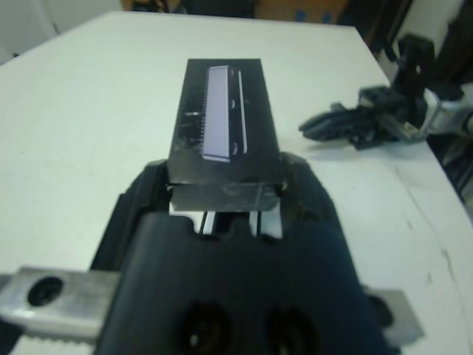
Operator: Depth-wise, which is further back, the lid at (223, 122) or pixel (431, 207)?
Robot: The more distant is pixel (431, 207).
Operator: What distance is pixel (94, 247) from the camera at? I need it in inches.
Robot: Looks like 7.5 in.
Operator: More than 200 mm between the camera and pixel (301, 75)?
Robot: yes
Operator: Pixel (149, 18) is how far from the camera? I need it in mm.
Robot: Around 720 mm.
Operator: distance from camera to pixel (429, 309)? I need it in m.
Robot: I'd estimate 0.157 m.
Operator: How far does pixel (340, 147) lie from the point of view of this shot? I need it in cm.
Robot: Depth: 27.9 cm.
